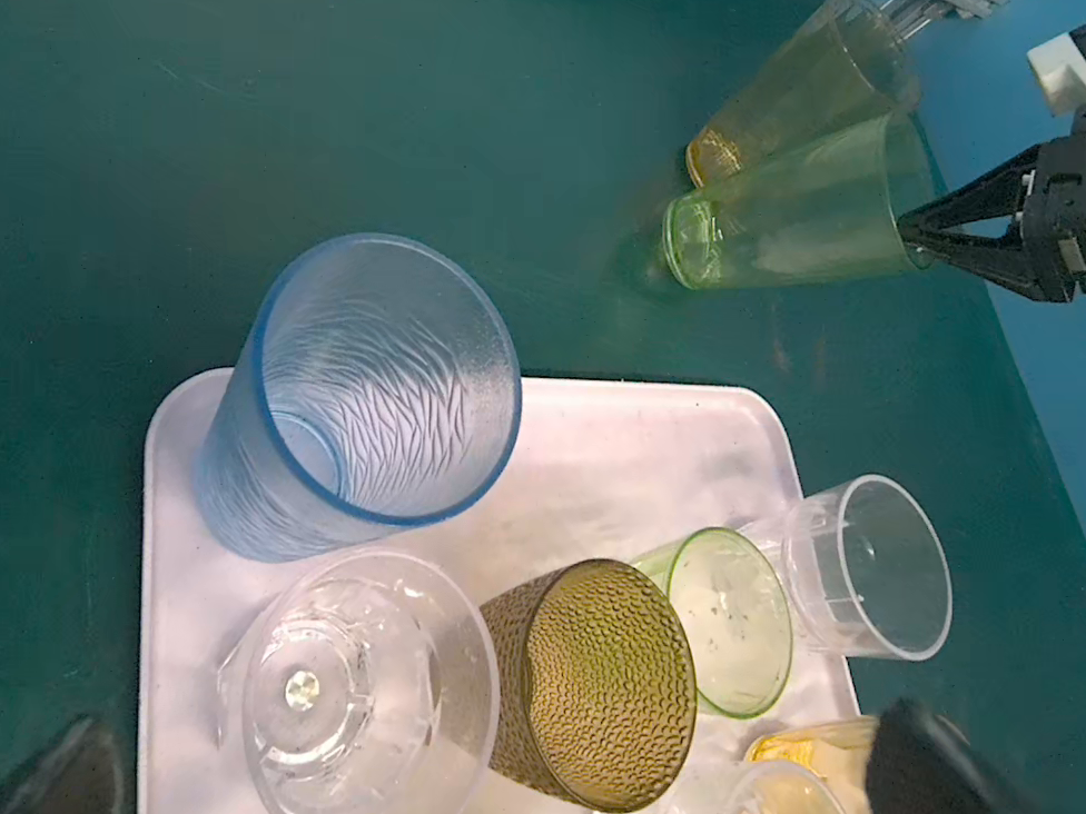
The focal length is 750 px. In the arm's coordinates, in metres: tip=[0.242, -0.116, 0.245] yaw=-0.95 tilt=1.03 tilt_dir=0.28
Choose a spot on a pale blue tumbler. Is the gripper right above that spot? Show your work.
Pale blue tumbler: at (430, 407)
Going straight down, the gripper lands at: (175, 734)
Error right in the image ≈ 0.055 m
Error up in the image ≈ 0.096 m
Image right, in the arm's axes = (cos(yaw), sin(yaw)) = (cos(-0.95), sin(-0.95)) = (0.582, -0.813)
Image up, in the arm's axes = (-sin(yaw), cos(yaw)) = (0.813, 0.582)
Move = error right × image right + error up × image up = 0.055 × (0.582, -0.813) + 0.096 × (0.813, 0.582) = (0.110, 0.011) m
Target = tip + move = (0.242, -0.116) + (0.110, 0.011) = (0.352, -0.105) m
Distance to move = √(0.110² + 0.011²) = 0.111 m
Lined up (within 0.02 m)? 0.111 ≥ 0.02, so no
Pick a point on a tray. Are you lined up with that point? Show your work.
Tray: at (637, 463)
Going straight down, the gripper lands at: (175, 734)
Error right in the image ≈ 0.226 m
Error up in the image ≈ 0.124 m
Image right, in the arm's axes = (cos(yaw), sin(yaw)) = (cos(-0.95), sin(-0.95)) = (0.582, -0.813)
Image up, in the arm's axes = (-sin(yaw), cos(yaw)) = (0.813, 0.582)
Move = error right × image right + error up × image up = 0.226 × (0.582, -0.813) + 0.124 × (0.813, 0.582) = (0.232, -0.112) m
Target = tip + move = (0.242, -0.116) + (0.232, -0.112) = (0.474, -0.228) m
Distance to move = √(0.232² + (-0.112)²) = 0.258 m
Lined up (within 0.02 m)? 0.258 ≥ 0.02, so no
